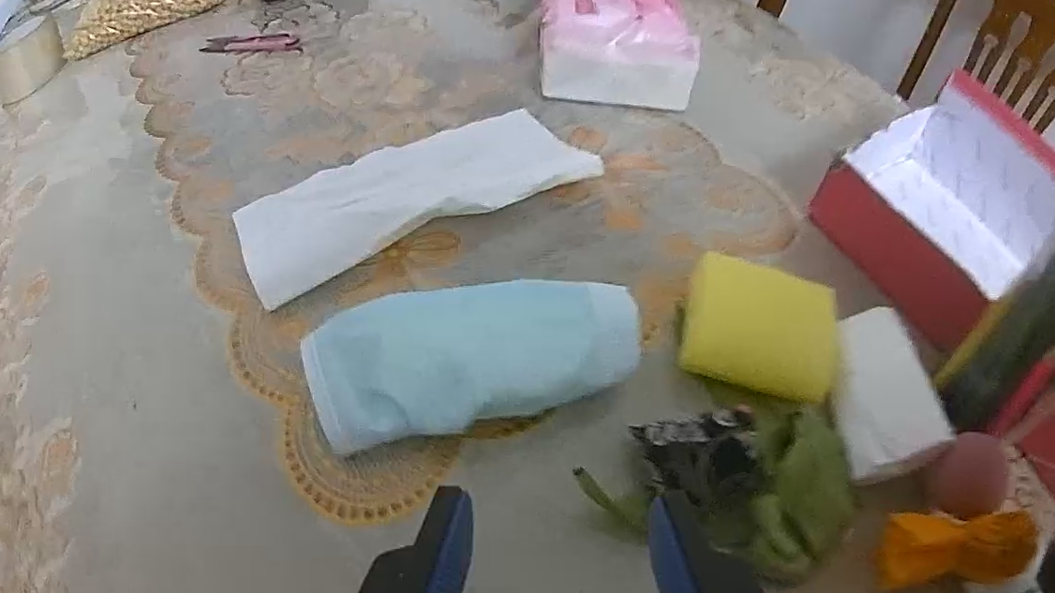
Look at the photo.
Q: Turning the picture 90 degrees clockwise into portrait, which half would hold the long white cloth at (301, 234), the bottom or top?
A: top
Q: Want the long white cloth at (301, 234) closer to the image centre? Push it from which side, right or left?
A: left
